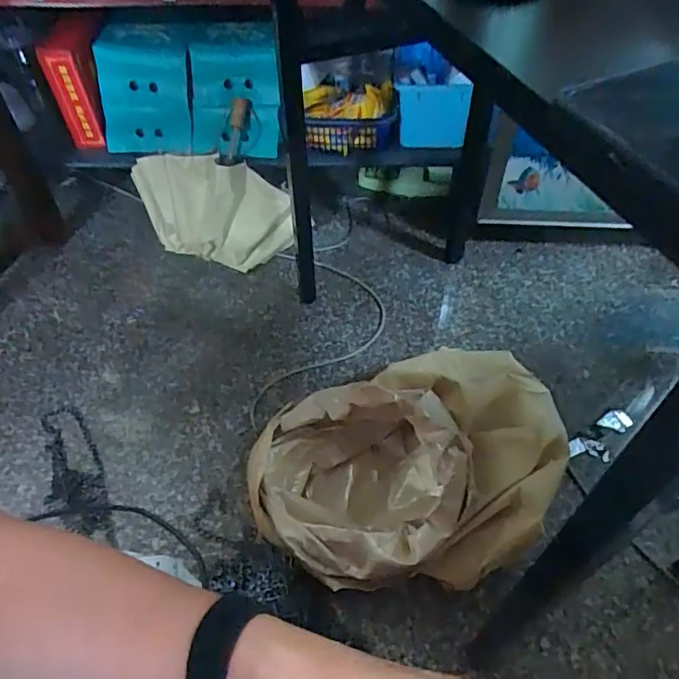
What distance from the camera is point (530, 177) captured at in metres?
1.13

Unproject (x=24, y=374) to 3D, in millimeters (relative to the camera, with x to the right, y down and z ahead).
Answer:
(-635, 71, 1085)

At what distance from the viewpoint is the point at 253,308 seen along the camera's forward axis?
46.49 inches

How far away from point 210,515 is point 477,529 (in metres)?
0.42

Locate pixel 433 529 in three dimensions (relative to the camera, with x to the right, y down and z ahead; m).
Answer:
(0.127, 0.259, 0.726)

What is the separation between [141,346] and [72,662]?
916mm

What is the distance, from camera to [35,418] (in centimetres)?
101.6

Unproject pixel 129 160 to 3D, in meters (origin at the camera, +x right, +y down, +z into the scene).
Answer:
(-0.480, -0.407, 1.265)

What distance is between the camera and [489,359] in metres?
0.92

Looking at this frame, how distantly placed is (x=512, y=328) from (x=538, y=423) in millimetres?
338

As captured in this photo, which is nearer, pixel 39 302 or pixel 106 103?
pixel 39 302

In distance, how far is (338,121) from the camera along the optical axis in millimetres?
1228

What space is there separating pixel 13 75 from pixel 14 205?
326 millimetres

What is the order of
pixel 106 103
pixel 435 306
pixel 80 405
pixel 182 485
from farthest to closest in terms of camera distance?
pixel 106 103
pixel 435 306
pixel 80 405
pixel 182 485

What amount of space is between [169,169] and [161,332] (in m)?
0.35

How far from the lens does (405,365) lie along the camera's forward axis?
0.95m

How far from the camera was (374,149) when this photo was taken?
1.28 meters

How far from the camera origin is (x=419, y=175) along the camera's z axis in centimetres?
138.8

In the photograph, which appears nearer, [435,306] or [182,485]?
[182,485]

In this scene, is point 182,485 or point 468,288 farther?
point 468,288

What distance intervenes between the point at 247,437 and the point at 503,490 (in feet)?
1.46

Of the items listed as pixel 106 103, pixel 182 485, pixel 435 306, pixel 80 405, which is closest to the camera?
pixel 182 485

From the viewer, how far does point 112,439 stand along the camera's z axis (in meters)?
0.97
